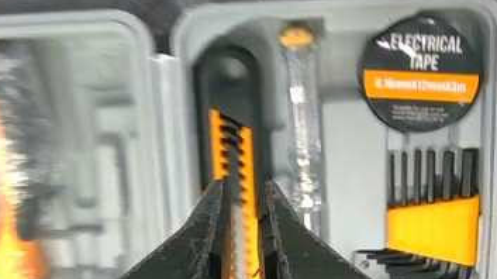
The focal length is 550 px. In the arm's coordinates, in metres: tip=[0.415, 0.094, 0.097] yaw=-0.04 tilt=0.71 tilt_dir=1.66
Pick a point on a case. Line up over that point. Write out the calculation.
Case: at (123, 176)
Where the gripper would land: (263, 142)
Gap right in the image ≈ -0.058 m
Gap up in the image ≈ -0.016 m
Image right, in the arm's axes = (cos(yaw), sin(yaw)) = (cos(-0.04), sin(-0.04)) = (0.999, -0.040)
Image up, in the arm's axes = (-sin(yaw), cos(yaw)) = (0.040, 0.999)
Move = gap right × image right + gap up × image up = -0.058 × (0.999, -0.040) + (-0.016) × (0.040, 0.999) = (-0.059, -0.014) m
Goal = tip + move = (0.415, 0.094) + (-0.059, -0.014) = (0.356, 0.080) m
Distance to move = √((-0.059)² + (-0.014)²) = 0.061 m
Lined up already (within 0.02 m)? 0.061 ≥ 0.02, so no
